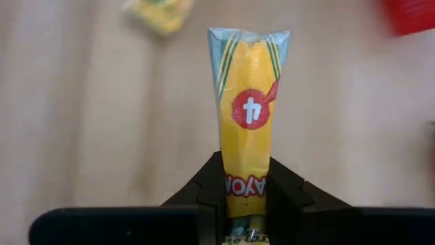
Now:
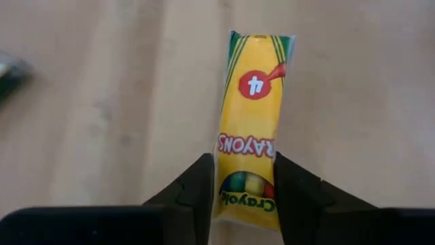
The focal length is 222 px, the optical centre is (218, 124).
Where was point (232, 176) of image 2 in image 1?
moved
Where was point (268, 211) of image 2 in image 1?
moved
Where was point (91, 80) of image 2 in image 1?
out of view
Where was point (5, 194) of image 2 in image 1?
out of view
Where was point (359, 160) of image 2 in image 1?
[253, 21]
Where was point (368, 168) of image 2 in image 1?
[257, 26]
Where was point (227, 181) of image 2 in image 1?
moved
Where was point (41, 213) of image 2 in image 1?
on the gripper
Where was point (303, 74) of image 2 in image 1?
out of view
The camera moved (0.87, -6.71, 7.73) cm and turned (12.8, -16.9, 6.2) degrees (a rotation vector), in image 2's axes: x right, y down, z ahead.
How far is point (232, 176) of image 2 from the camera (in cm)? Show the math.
Match in image 1: it moved, so can't triangulate
Depth by eye: about 8.4 cm
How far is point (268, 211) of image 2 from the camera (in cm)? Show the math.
Match in image 1: it moved, so can't triangulate
Depth by eye: about 8.1 cm
